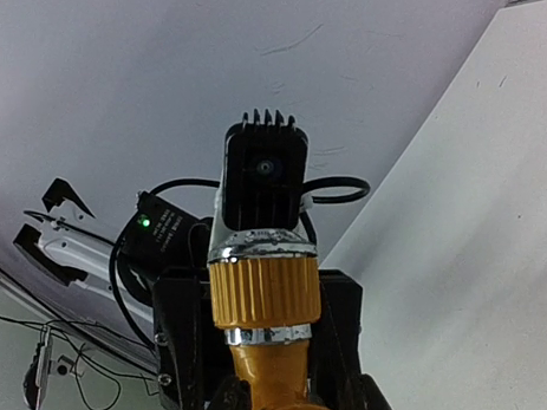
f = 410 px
| 3D distance between the spot at <494, 253> and the brass faucet at pixel <264, 291> (centimetres) | 35.8 |
| the spot at <462, 76> or the brass faucet at pixel <264, 291> in front | brass faucet at pixel <264, 291> |
| the spot at <494, 253> camera depth (centimetres) | 38.7 |
| depth of the spot at <377, 33> (centimetres) | 66.7 |
